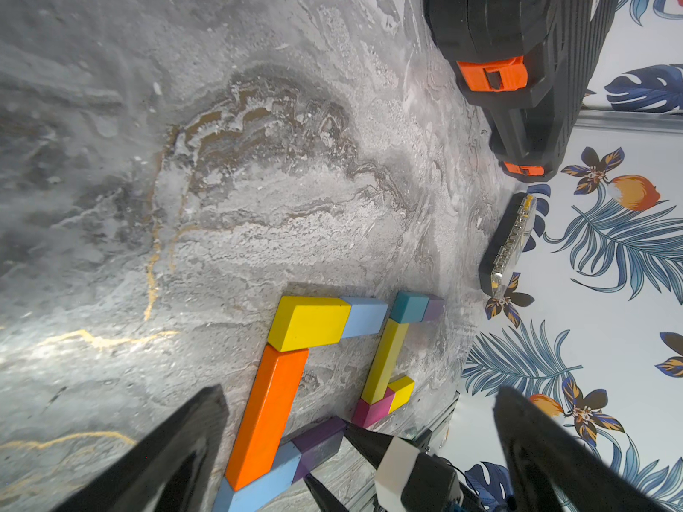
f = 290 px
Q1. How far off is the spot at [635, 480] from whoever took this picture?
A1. That's 55.4 cm.

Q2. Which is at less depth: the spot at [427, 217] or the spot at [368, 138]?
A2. The closer one is the spot at [368, 138].

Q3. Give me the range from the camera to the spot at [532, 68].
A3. Around 20.3 cm.

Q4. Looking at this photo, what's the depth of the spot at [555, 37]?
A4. I'd say 19.7 cm.

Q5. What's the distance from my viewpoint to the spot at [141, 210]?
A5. Somewhere near 11.9 cm.

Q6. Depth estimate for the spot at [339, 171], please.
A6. It's about 19.1 cm away.

